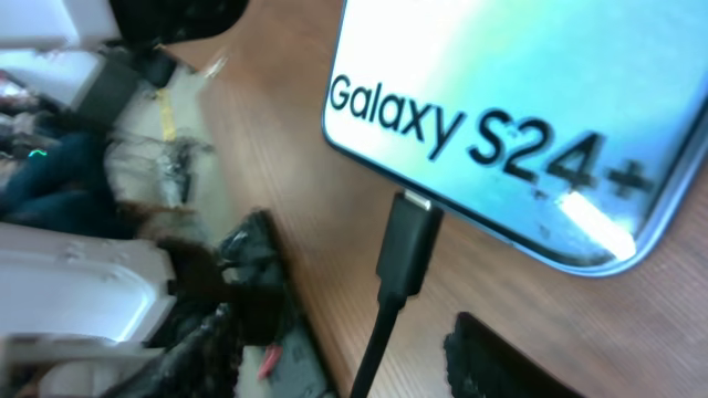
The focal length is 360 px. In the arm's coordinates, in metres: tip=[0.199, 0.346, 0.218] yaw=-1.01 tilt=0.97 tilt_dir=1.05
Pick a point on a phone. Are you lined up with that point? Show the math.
Phone: pixel (517, 104)
Spot straight below the gripper: (522, 337)
Offset right in the image ≈ 0.054 m
Offset up in the image ≈ 0.029 m
Image right, in the arm's axes = (cos(yaw), sin(yaw)) = (cos(-1.01), sin(-1.01)) = (0.532, -0.847)
Image up, in the arm's axes = (-sin(yaw), cos(yaw)) = (0.847, 0.532)
Move = offset right × image right + offset up × image up = 0.054 × (0.532, -0.847) + 0.029 × (0.847, 0.532) = (0.053, -0.030) m
Target = tip + move = (0.199, 0.346) + (0.053, -0.030) = (0.252, 0.316) m
Length of the move = √(0.053² + (-0.030)²) = 0.061 m
Lined up (within 0.02 m)? 0.061 ≥ 0.02, so no
